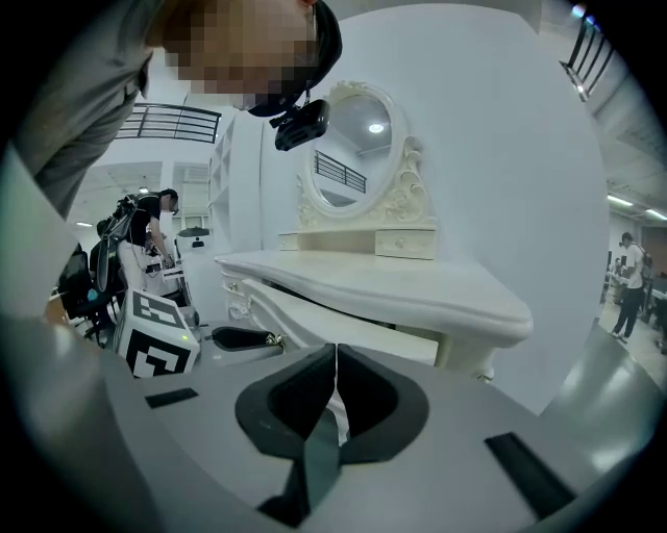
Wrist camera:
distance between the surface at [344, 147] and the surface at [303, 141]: 57.6 cm
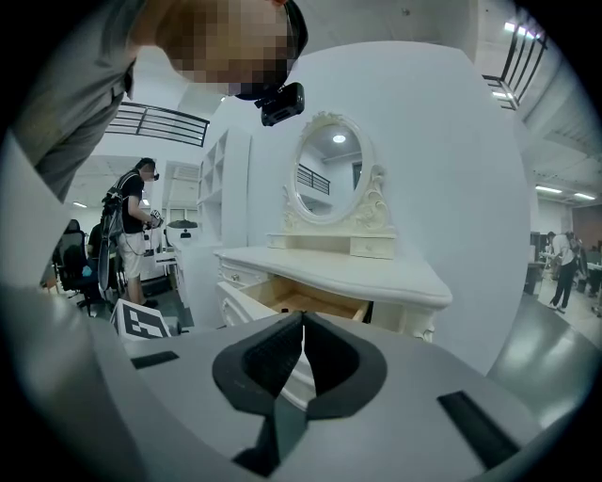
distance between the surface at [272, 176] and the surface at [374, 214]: 84.3 cm
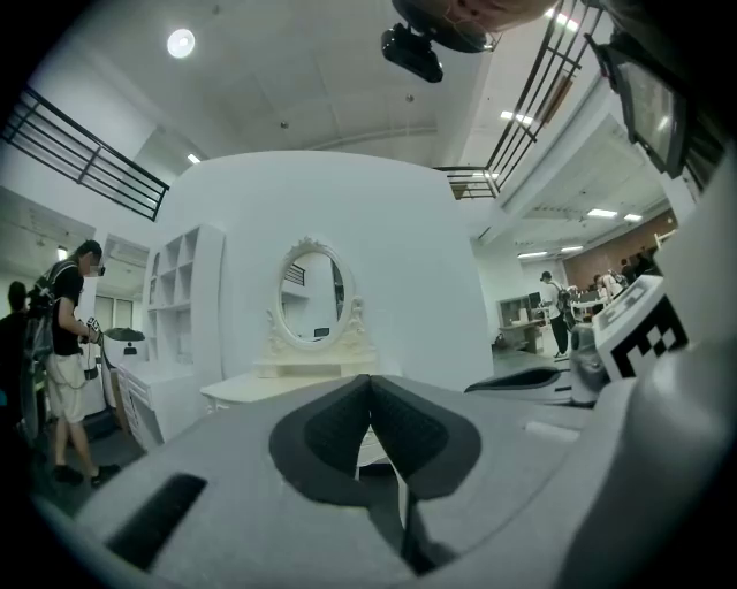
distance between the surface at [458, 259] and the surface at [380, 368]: 81.2 cm
